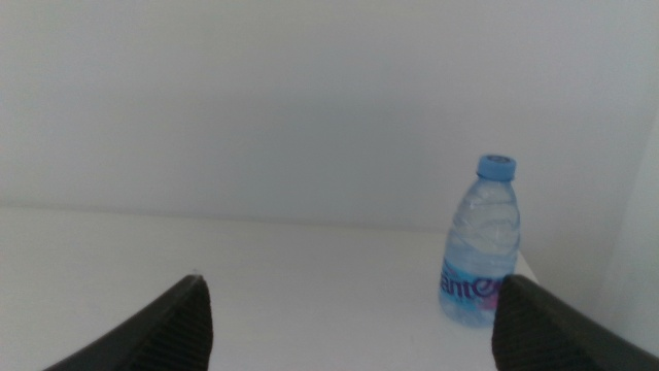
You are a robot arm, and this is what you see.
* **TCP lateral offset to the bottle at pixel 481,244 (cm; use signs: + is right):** +13.0
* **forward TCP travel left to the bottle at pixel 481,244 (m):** 0.277
